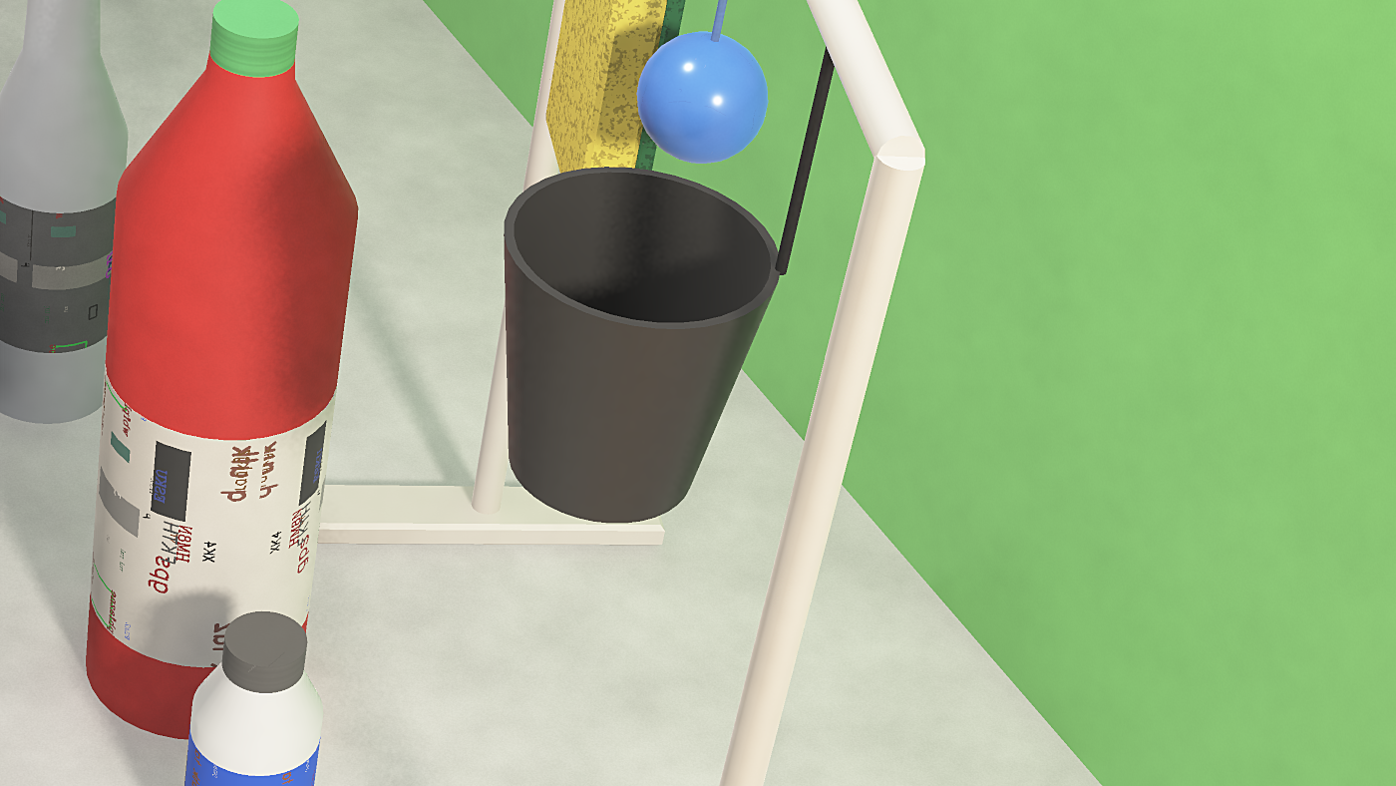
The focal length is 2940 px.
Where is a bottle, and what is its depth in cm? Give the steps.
Location: (216, 372)
Endpoints: (106, 361), (337, 377)
Size in the image = sqrt((337 - 106)^2 + (377 - 361)^2) = 232 px
Real size ≈ 8.6 cm
Depth = focal length * real size / size in the image = 2940 * 8.6 / 232 = 109.0 cm
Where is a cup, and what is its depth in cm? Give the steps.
Location: (614, 378)
Endpoints: (639, 169), (647, 519)
Size in the image = sqrt((647 - 639)^2 + (519 - 169)^2) = 350 px
Real size ≈ 10.7 cm
Depth = focal length * real size / size in the image = 2940 * 10.7 / 350 = 89.9 cm
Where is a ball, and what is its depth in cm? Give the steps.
Location: (702, 98)
Endpoints: (702, 32), (702, 163)
Size in the image = 163 - 32 = 131 px
Real size ≈ 4.2 cm
Depth = focal length * real size / size in the image = 2940 * 4.2 / 131 = 94.3 cm
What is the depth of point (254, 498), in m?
1.114
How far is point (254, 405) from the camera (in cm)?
108.6
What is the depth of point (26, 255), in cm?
127.0
